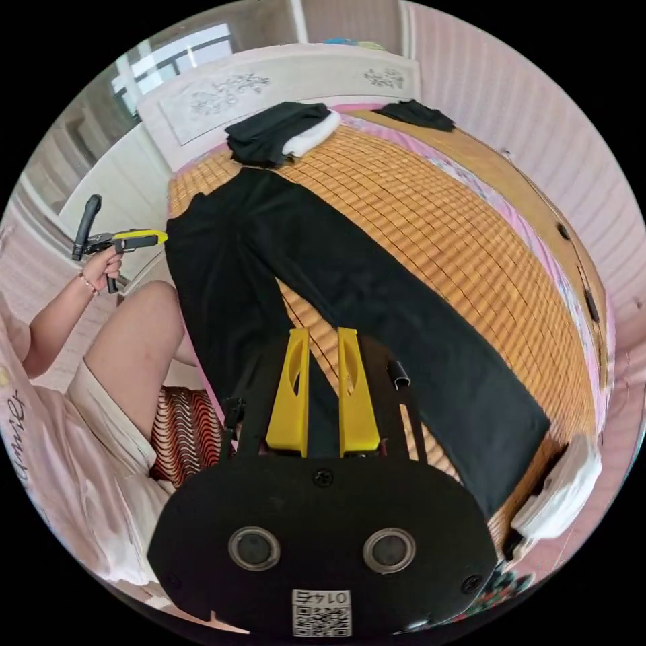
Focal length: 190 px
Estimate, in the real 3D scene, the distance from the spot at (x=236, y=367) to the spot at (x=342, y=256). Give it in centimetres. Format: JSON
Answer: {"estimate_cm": 23.1}
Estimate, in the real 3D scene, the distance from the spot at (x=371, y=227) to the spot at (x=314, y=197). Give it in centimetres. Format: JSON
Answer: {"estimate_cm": 14.1}
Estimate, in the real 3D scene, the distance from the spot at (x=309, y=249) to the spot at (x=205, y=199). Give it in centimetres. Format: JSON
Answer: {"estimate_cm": 36.3}
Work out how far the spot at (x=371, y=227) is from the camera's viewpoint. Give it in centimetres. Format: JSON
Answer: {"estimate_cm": 30.7}
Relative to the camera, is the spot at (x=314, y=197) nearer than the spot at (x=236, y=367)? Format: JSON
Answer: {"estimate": false}
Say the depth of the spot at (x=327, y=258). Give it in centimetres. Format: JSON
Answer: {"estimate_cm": 28.6}
